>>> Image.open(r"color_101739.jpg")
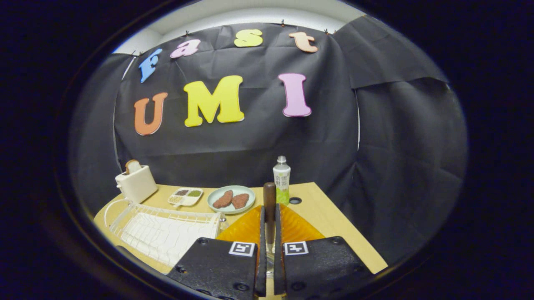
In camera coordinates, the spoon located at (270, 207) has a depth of 12.2 centimetres.
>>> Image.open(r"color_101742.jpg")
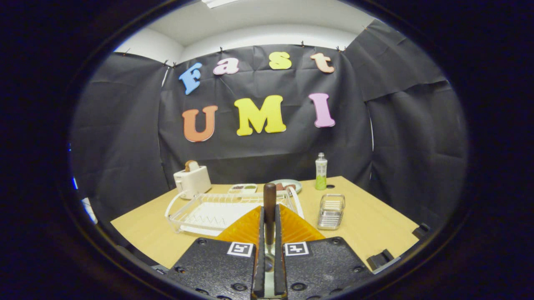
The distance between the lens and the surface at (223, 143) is 92.2 centimetres.
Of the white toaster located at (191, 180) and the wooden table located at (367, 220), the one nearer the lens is the wooden table.
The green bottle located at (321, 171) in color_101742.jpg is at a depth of 63.3 centimetres.
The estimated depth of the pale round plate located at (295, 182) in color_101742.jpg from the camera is 74.4 centimetres.
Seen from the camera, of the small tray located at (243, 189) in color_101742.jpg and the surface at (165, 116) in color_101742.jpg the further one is the surface at (165, 116) in color_101742.jpg.
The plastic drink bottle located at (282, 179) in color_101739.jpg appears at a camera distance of 44.0 centimetres.
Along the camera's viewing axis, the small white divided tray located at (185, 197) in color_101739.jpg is 49.3 centimetres out.
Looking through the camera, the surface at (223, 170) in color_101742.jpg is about 93.5 centimetres away.
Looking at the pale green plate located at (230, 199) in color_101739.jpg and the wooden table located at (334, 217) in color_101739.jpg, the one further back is the pale green plate.
